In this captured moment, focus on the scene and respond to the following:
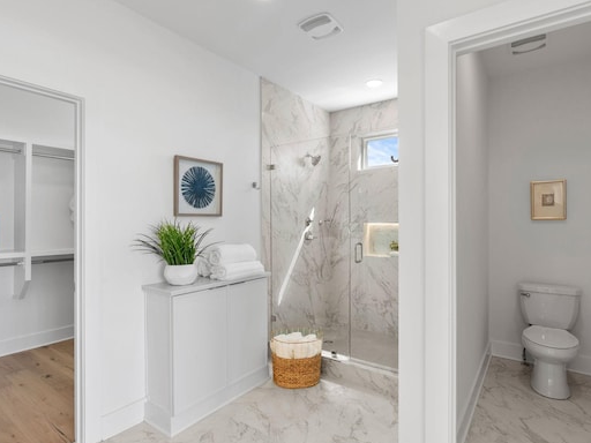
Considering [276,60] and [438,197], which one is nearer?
[438,197]

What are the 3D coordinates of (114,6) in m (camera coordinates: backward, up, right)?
(-2.20, 1.32, -1.11)

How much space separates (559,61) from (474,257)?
1.99 m

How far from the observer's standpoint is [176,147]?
2598mm

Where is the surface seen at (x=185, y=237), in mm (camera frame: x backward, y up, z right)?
(-2420, -106, -747)

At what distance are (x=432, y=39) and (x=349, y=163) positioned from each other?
1.85 meters

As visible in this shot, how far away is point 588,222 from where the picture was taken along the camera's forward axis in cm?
309

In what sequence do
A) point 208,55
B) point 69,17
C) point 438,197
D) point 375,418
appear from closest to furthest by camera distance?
1. point 438,197
2. point 69,17
3. point 375,418
4. point 208,55

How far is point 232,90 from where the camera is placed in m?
3.05

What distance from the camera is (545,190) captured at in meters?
3.24

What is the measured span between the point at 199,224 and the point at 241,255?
415 mm

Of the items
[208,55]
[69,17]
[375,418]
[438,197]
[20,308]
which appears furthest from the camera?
[20,308]

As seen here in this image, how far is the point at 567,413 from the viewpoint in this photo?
245 centimetres

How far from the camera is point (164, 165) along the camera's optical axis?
2.52m

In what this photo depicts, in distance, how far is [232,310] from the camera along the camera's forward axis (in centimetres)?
263

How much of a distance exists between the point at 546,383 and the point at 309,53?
3.09 meters

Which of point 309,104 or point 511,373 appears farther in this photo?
point 309,104

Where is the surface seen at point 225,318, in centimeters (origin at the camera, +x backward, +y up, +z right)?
(-257, -70, -50)

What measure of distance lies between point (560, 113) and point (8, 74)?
400 cm

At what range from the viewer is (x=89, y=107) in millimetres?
2072

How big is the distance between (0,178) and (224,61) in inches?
91.0

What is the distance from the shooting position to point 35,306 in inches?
137

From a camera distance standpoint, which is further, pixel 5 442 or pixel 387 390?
pixel 387 390
